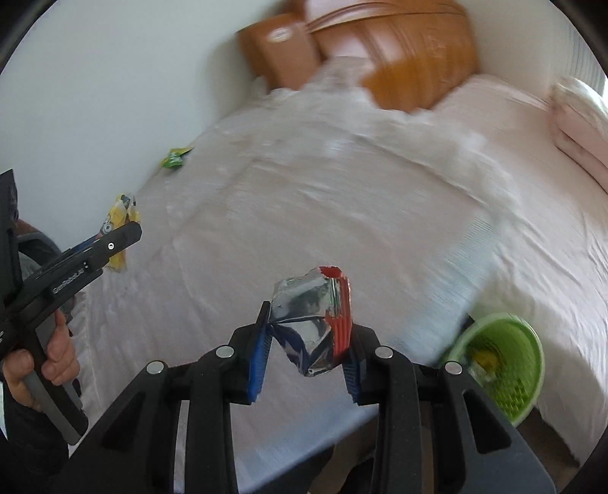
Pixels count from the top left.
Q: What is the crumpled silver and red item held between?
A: The black gripper's fingers
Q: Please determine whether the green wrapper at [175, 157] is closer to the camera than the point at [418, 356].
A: No.
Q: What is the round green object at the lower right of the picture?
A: A bin
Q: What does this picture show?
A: A black gripper holds a crumpled silver and red wrapper over a bed with pale sheets, with a green bin beside the bed and a hand gripping another black device at the left.
